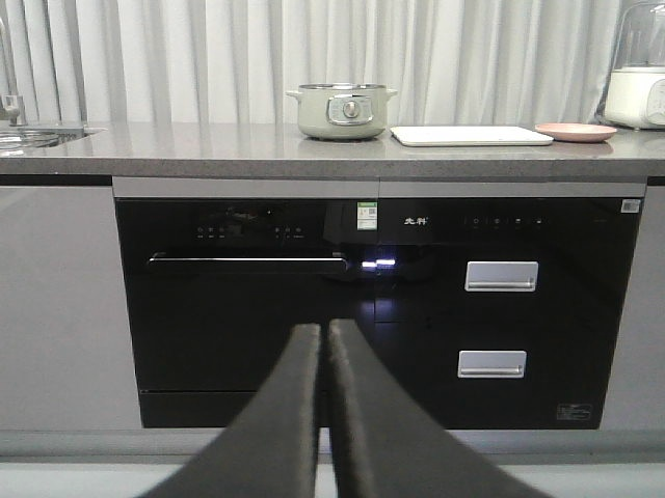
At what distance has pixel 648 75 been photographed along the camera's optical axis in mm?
1485

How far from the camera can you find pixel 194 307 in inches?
48.41

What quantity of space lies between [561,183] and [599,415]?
0.647 meters

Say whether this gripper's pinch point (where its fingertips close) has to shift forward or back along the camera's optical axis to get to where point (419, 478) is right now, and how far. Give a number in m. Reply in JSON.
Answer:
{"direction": "back", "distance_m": 0.060}

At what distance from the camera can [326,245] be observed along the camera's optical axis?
118.9cm

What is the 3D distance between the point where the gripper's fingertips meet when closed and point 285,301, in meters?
1.121

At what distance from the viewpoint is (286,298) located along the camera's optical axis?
4.024 feet

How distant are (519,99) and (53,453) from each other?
1.733 m

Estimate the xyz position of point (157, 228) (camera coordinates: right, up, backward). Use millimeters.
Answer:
(-371, -3, -1169)

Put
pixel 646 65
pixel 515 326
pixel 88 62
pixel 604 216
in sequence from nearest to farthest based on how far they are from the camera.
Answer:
pixel 604 216, pixel 515 326, pixel 646 65, pixel 88 62

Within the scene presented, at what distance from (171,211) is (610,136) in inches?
43.15

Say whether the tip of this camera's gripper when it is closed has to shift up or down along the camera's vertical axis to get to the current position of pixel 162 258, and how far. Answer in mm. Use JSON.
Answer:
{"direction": "down", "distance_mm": 42}

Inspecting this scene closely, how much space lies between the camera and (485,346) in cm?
127.6

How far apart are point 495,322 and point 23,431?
123.7cm

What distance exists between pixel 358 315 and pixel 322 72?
2.782 feet

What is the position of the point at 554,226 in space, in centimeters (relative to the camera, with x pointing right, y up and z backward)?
(52.9, 0.1, -117.6)

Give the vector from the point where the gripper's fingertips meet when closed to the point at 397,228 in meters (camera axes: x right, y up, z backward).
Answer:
(0.174, 0.027, -1.057)

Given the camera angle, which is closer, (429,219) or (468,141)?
(429,219)

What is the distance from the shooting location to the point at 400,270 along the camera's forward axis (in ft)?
3.972

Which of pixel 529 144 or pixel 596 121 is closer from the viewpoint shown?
pixel 529 144

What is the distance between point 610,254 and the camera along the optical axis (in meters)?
1.197

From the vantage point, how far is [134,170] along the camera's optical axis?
44.29 inches

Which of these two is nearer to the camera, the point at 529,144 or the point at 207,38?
the point at 529,144

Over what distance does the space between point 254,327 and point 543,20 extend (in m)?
1.303

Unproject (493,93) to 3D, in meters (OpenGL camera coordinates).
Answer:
(0.559, 0.436, -1.685)

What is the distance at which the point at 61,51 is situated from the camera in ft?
5.463

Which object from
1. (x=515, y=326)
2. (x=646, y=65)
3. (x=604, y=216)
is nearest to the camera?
(x=604, y=216)
